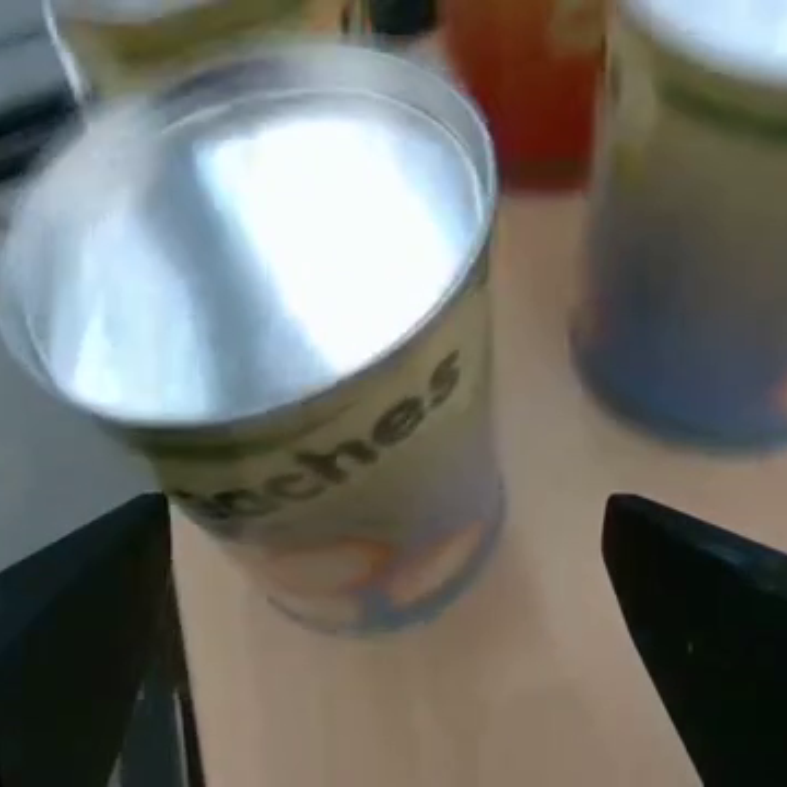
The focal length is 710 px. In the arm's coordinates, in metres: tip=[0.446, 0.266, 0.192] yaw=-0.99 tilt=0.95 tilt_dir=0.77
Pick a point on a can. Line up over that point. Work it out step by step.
Can: at (241, 263)
Spot straight below the gripper: (401, 516)
Error right in the image ~ -0.014 m
Error up in the image ~ 0.021 m
Image right, in the arm's axes = (cos(yaw), sin(yaw)) = (cos(-0.99), sin(-0.99)) = (0.549, -0.836)
Image up, in the arm's axes = (-sin(yaw), cos(yaw)) = (0.836, 0.549)
Move = error right * image right + error up * image up = -0.014 * (0.549, -0.836) + 0.021 * (0.836, 0.549) = (0.010, 0.023) m
Goal = tip + move = (0.446, 0.266) + (0.010, 0.023) = (0.456, 0.289) m
Length of the move = sqrt(0.010**2 + 0.023**2) = 0.025 m
Already lined up (within 0.02 m)? 0.025 >= 0.02, so no
